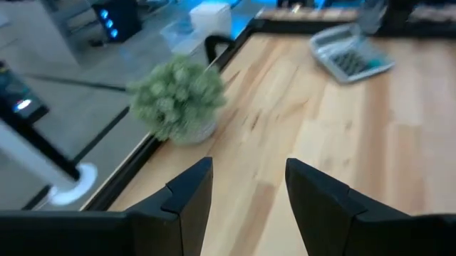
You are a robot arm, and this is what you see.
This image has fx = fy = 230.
Query: Leaving out the nearer of the calculator located at [352, 59] and the green plant located at [178, 93] to the camera, is the green plant located at [178, 93] the one left?
Result: no
Query: Which half, bottom or top, does the calculator located at [352, 59] occupy after the frame is given a three-quarter turn anticlockwise?
Result: bottom
Query: Shove the calculator located at [352, 59] away from the green plant located at [178, 93]: does it go right or left in this picture?
Result: right
Query: A helper must lay a rope straight from the camera to one object. Which requires the shortest rope, the green plant located at [178, 93] or the calculator located at [352, 59]?
Result: the green plant
